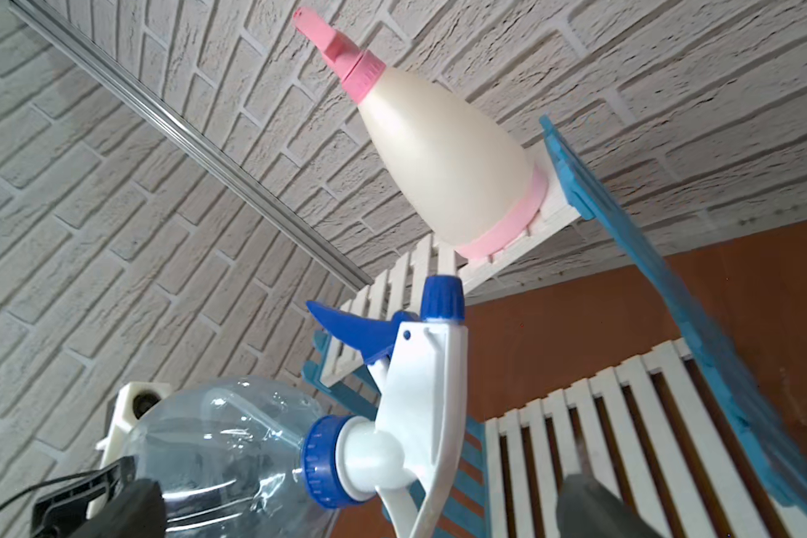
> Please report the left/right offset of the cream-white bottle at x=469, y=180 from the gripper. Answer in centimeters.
7 cm right
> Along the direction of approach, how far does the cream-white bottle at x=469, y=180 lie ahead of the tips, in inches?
9 in
